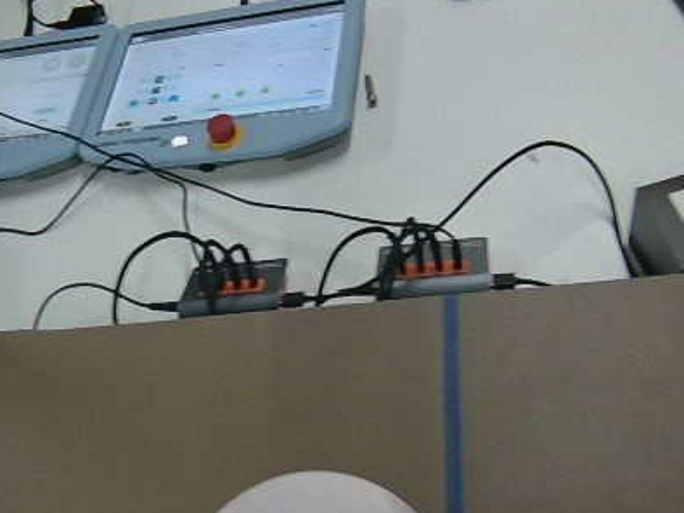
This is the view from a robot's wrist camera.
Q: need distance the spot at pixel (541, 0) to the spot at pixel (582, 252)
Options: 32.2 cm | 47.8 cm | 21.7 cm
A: 32.2 cm
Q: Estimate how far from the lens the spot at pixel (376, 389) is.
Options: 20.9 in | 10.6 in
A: 20.9 in
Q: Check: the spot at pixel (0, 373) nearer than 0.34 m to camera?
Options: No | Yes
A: No
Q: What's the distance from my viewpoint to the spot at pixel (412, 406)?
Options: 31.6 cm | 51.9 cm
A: 51.9 cm
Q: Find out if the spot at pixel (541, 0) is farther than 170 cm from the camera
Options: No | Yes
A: No
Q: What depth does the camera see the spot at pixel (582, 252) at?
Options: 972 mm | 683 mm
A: 683 mm
